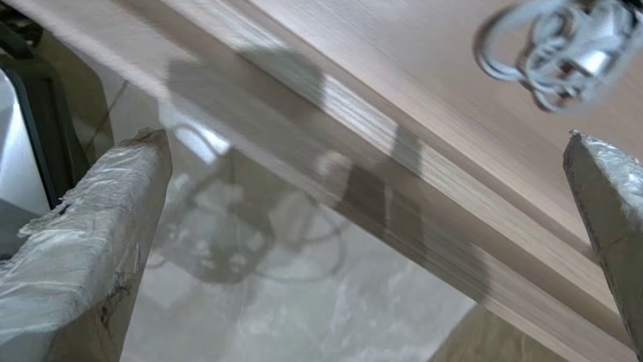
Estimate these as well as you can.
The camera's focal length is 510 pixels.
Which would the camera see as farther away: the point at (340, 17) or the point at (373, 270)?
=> The point at (373, 270) is further away.
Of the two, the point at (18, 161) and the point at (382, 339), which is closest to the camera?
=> The closer one is the point at (18, 161).
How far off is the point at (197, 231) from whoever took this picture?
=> 67.3 centimeters.
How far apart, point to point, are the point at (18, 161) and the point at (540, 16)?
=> About 41.9 centimeters.
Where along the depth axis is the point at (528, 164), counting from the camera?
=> Depth: 39.7 centimeters.
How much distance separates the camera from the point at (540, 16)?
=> Roughly 36.6 centimeters.
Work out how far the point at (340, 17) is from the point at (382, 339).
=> 49.2 centimeters
